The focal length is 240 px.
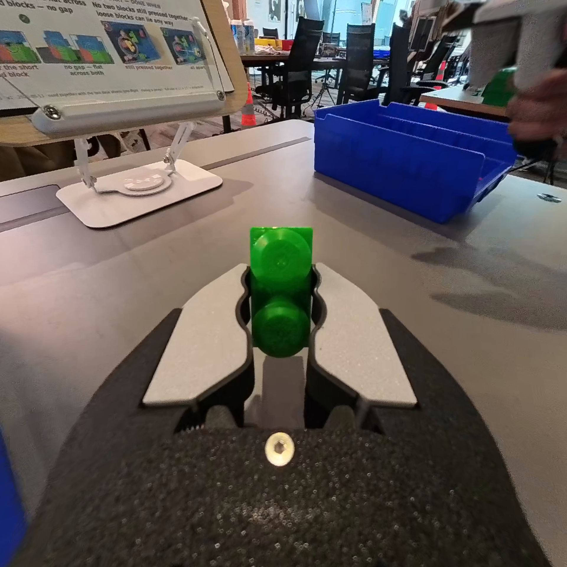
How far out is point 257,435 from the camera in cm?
5.1

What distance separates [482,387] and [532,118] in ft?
0.816

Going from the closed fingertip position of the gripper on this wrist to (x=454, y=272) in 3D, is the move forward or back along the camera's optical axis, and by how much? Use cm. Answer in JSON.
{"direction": "forward", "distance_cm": 14.4}

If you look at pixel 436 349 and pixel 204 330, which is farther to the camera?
pixel 436 349

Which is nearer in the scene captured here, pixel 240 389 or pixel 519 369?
pixel 240 389

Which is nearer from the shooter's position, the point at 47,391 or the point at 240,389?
the point at 240,389

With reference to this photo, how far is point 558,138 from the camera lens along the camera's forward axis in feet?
0.740

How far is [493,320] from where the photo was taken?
23.9 cm

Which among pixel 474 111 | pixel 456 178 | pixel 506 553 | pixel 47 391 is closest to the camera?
pixel 506 553

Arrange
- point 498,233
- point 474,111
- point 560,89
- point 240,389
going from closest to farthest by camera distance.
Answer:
point 240,389 → point 560,89 → point 498,233 → point 474,111

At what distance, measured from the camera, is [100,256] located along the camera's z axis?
0.284m

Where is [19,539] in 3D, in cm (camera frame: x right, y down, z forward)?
(-13.9, 13.5, 12.5)

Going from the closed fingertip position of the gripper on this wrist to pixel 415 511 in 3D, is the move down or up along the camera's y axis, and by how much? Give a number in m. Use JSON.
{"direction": "down", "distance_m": 0.049}

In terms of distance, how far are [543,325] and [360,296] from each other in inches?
10.50

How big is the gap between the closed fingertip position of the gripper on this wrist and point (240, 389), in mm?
84

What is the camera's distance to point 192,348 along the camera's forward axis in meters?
0.076

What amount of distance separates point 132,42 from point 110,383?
1.240ft

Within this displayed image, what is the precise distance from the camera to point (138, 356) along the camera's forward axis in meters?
0.073

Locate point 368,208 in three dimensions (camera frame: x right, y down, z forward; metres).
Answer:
(0.141, -0.124, 0.392)

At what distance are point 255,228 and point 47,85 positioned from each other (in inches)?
11.30

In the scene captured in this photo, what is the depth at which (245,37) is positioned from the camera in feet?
7.015

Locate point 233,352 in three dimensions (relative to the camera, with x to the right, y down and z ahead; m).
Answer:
(-0.016, 0.022, 0.075)

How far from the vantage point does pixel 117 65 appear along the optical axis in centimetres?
25.8

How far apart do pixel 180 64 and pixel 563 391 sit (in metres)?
0.520

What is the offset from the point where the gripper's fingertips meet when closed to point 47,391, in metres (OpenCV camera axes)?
(-0.175, 0.090, 0.034)

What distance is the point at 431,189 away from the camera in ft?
1.125

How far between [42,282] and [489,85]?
187.6cm
